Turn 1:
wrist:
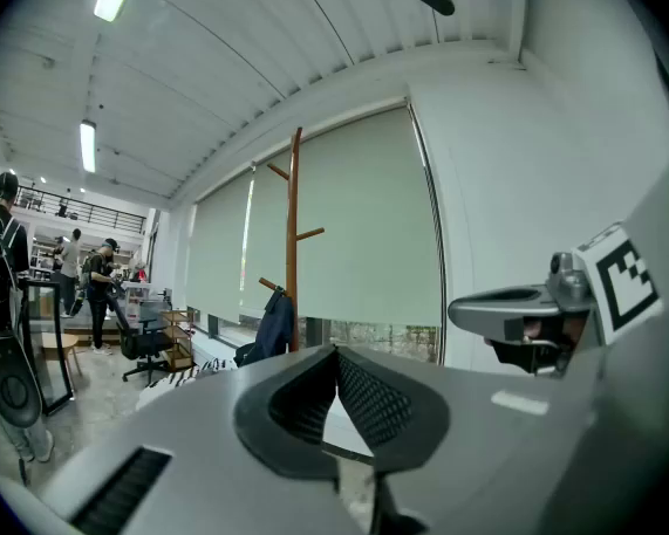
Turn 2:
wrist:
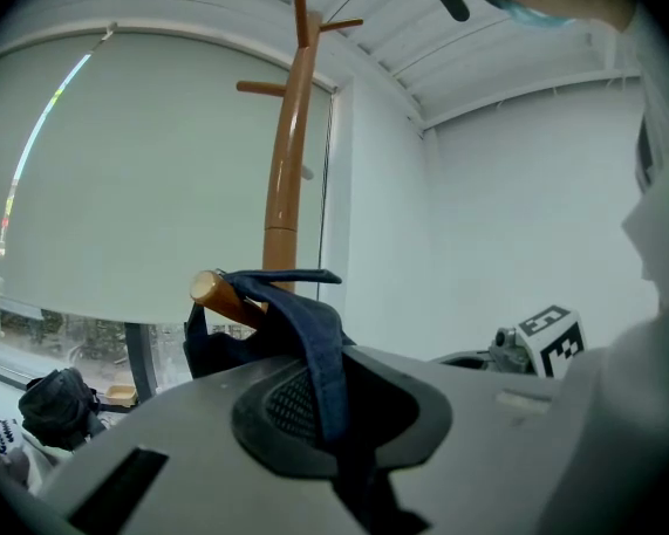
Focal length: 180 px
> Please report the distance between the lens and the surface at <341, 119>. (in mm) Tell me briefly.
947 millimeters.
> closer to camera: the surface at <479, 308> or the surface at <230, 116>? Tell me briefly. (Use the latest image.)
The surface at <230, 116>, I think.
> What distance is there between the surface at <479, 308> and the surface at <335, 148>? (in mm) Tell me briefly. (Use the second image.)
Around 1543 millimeters.
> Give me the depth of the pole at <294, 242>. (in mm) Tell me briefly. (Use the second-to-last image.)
I'd say 524 millimeters.
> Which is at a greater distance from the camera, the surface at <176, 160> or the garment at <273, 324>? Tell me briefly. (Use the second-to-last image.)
The surface at <176, 160> is farther.
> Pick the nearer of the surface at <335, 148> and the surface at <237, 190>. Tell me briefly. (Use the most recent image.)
the surface at <237, 190>
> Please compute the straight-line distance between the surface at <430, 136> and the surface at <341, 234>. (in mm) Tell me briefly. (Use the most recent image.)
I'd say 1539 millimeters.
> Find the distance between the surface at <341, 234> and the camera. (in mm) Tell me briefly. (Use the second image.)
About 893 millimeters.
